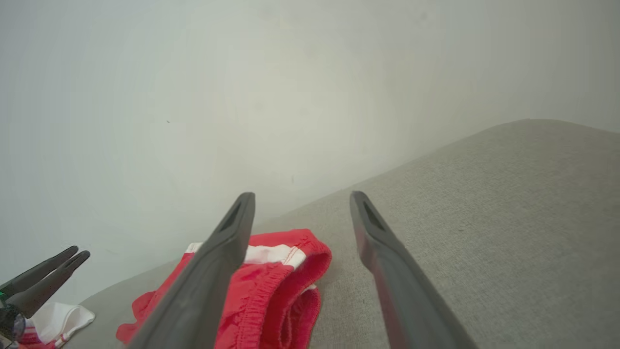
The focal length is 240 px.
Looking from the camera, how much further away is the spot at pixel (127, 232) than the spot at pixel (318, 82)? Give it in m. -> 0.149 m.
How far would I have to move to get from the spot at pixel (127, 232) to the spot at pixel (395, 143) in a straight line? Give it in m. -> 0.710 m.
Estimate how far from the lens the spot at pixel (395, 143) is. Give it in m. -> 0.524 m.
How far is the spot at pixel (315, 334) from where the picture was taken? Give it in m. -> 0.204 m.
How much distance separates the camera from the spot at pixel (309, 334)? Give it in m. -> 0.204 m.
